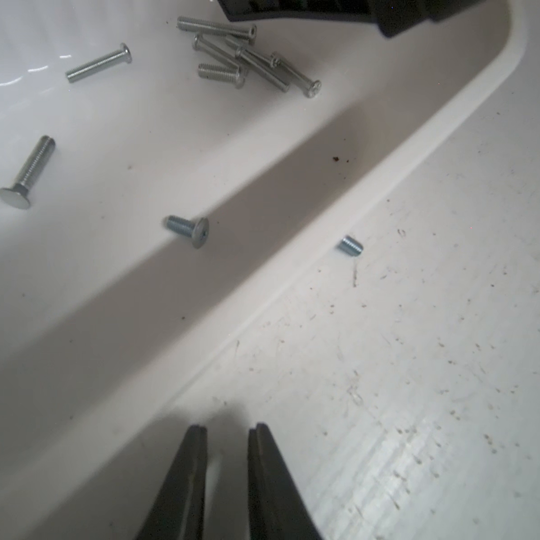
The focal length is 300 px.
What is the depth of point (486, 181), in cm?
15.5
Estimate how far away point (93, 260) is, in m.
0.116
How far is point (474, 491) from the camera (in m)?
0.103
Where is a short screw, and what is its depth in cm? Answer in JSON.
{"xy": [311, 87], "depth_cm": 15.7}
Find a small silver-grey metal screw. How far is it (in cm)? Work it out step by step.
Location: (14, 195)
Edge pixels: (11, 205), (38, 141)
Apparent span = √((38 - 11)² + (205 - 141)²) = 69 px
Actual span ≈ 2.9 cm
Distance = focal length · actual span / apparent span = 300 · 2.9 / 69 = 12.6 cm
